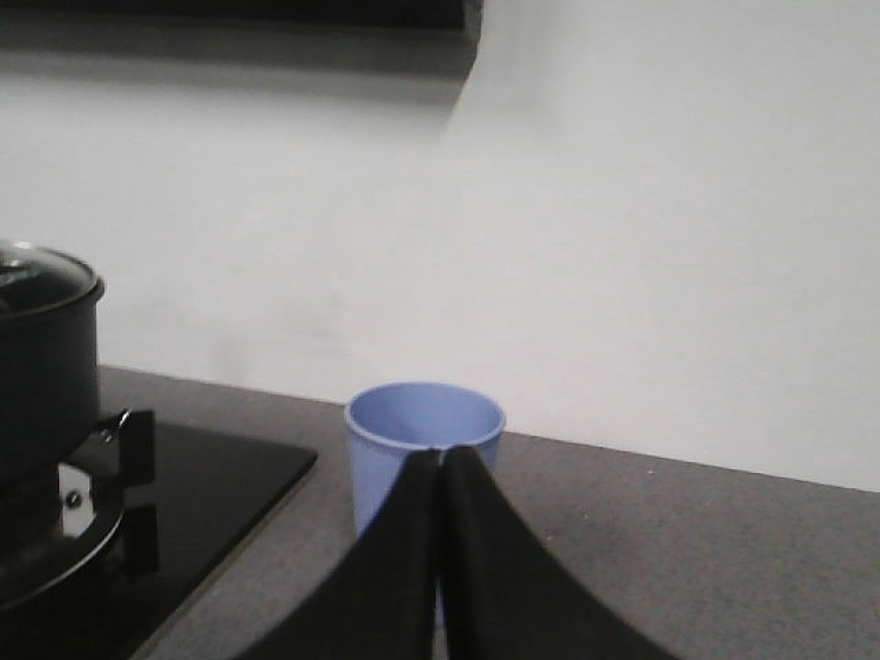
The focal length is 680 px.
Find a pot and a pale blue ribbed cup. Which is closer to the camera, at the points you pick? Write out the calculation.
Pot: pixel (52, 399), depth: about 34.3 cm
Pale blue ribbed cup: pixel (395, 420), depth: about 38.0 cm
Depths: 34.3 < 38.0
Answer: pot
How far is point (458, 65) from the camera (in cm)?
51.3
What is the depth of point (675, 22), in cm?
47.1
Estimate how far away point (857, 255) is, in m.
0.487
